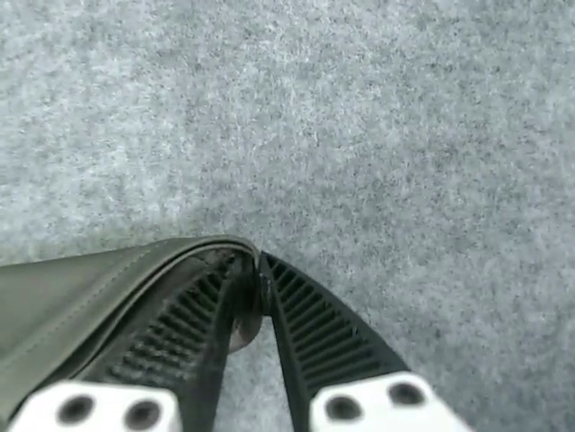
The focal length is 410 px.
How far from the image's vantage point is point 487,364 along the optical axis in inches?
5.84

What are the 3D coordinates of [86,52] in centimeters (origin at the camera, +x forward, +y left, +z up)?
(16.1, 7.7, 6.1)

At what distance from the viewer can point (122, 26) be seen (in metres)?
0.161

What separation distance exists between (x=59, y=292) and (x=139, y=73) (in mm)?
86

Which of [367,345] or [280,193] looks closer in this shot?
[367,345]

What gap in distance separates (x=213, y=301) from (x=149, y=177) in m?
0.067

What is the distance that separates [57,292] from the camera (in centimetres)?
13.8

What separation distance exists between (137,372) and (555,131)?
0.540ft

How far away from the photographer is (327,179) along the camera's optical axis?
15.6 centimetres

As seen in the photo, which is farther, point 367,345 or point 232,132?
point 232,132

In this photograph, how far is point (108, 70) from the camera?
16.0 centimetres

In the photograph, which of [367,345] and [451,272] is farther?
[451,272]

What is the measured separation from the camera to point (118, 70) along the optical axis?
0.524ft

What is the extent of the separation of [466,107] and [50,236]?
16.7 cm

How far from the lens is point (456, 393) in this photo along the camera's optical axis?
0.485 ft

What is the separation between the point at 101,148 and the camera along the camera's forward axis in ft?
0.518

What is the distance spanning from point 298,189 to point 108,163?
0.074m

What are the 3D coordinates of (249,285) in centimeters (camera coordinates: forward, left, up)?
(13.1, 1.1, -2.4)

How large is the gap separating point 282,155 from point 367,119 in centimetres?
3.6

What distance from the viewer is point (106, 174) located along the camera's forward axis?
0.516ft

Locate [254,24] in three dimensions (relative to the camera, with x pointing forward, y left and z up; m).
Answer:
(0.161, 0.011, 0.073)
